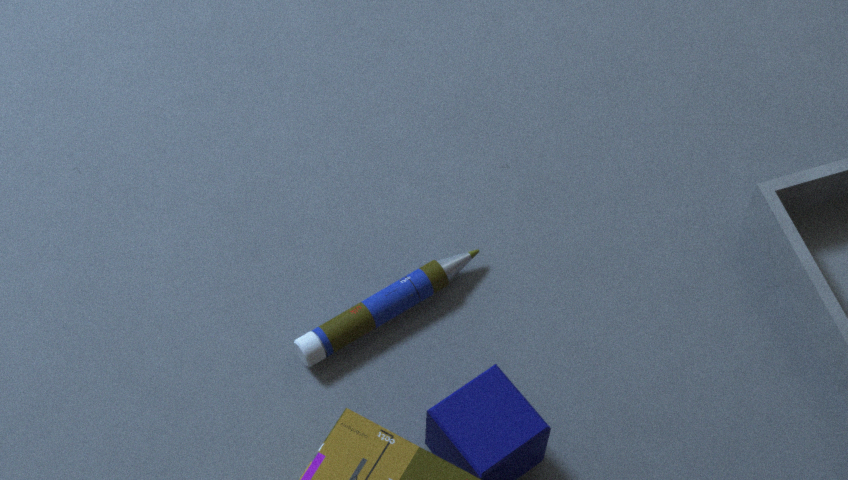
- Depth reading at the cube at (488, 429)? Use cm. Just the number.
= 58.6
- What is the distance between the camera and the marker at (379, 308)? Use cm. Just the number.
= 64.6
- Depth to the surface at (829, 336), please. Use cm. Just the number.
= 63.7
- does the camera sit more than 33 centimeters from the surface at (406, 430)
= yes
